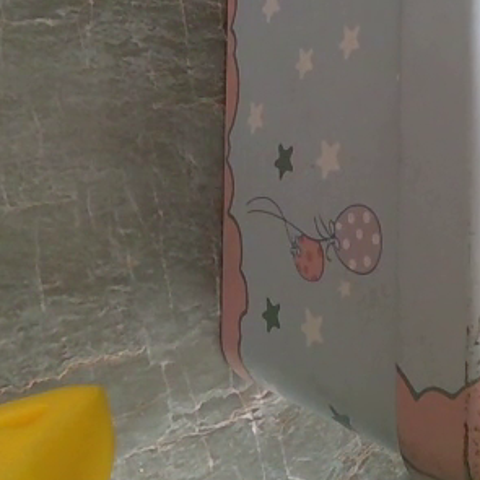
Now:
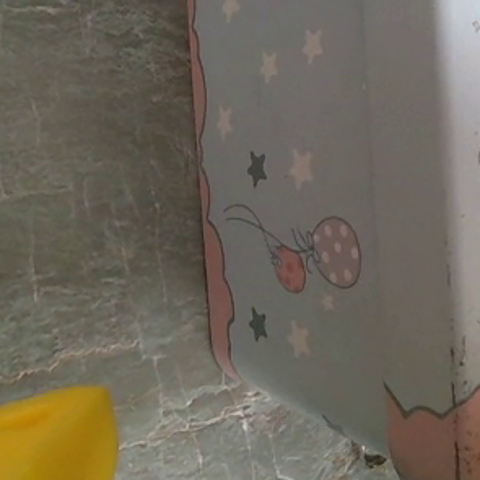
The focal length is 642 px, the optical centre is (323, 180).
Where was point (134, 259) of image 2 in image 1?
[139, 266]
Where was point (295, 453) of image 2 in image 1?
[305, 454]
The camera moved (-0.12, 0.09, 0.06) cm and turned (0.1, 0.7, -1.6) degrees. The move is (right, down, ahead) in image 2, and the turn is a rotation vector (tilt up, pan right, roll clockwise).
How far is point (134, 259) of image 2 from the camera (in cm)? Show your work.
Match in image 1: (139, 266)
Lens distortion: small
Without the rotation = (139, 266) rotated by (-0.1, -0.7, 1.6) degrees = (128, 262)
Parallax in x = 128 − 134 = -6 px, too small to triangulate
Depth ≈ 13.1 cm
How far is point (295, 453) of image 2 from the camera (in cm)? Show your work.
Match in image 1: (305, 454)
Lens distortion: small
Without the rotation = (305, 454) rotated by (-0.1, -0.7, 1.6) degrees = (289, 455)
Parallax in x = 289 − 295 = -6 px, too small to triangulate
Depth ≈ 15.5 cm
